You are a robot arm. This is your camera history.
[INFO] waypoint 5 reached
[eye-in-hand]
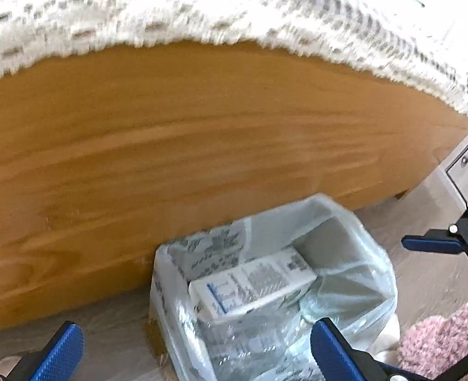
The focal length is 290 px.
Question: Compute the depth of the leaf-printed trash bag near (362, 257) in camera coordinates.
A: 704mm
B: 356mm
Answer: B

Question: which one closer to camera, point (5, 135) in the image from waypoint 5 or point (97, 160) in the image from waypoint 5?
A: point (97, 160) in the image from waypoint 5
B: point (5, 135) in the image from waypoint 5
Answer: B

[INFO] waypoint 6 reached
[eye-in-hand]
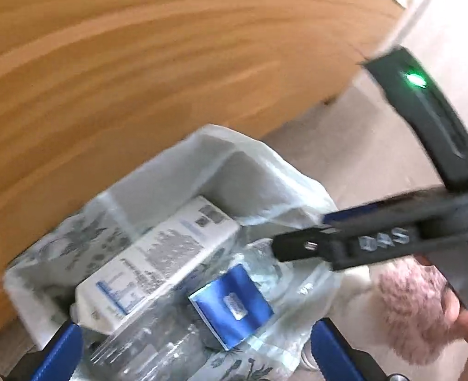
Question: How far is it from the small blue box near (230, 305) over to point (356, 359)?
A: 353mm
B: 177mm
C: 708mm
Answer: B

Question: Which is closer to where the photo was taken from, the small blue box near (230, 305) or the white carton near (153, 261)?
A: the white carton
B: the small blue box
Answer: B

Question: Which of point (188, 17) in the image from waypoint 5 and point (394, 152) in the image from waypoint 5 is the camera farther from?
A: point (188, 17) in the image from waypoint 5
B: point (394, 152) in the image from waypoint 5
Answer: B

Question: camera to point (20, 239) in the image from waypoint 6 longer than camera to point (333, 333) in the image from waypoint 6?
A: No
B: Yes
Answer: B

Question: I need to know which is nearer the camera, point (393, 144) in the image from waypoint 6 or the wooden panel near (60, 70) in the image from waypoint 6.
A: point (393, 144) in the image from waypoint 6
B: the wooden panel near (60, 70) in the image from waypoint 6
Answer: B

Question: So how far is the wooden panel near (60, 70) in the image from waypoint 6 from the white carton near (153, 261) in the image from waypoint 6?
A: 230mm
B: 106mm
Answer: A

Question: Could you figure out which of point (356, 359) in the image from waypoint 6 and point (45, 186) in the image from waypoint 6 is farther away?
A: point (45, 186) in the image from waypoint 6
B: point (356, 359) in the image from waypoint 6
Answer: A

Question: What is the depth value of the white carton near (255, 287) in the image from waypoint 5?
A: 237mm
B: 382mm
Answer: B

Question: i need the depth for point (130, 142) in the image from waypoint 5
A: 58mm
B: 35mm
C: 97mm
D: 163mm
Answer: D

